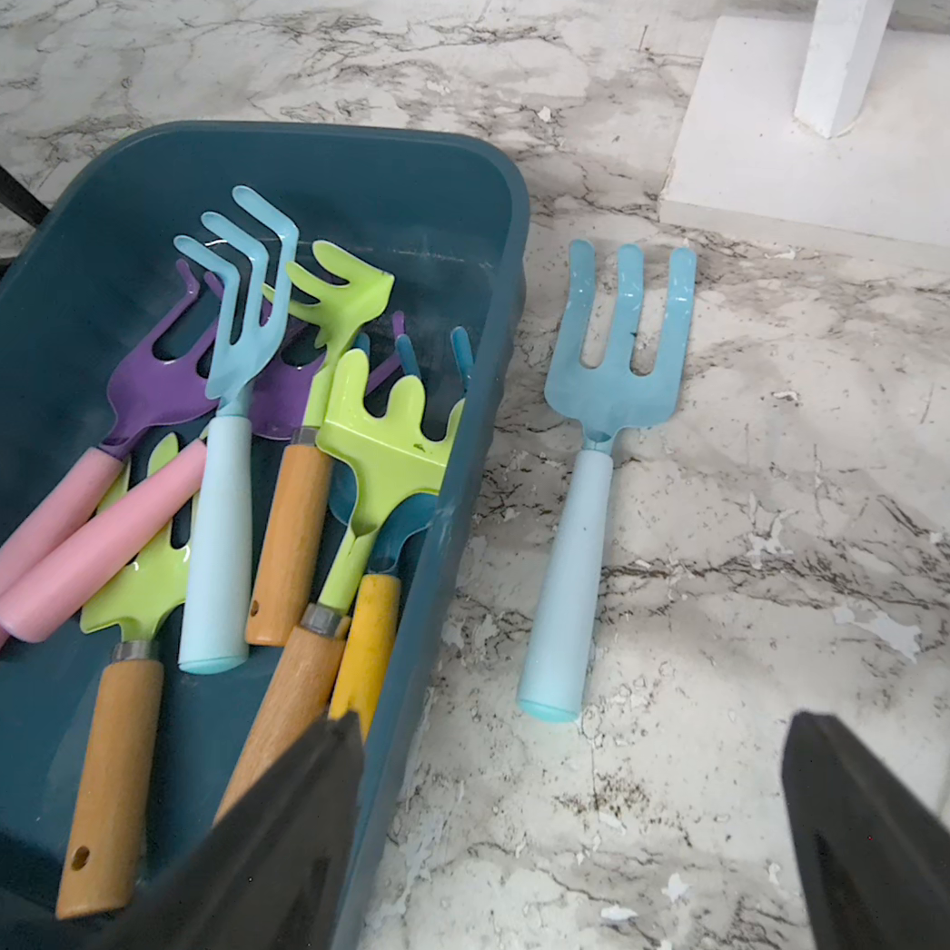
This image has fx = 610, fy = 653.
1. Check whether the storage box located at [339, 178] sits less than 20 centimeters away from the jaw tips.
Nope
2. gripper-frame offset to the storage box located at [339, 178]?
11.5 centimeters left / 4.6 centimeters up / 27.0 centimeters forward
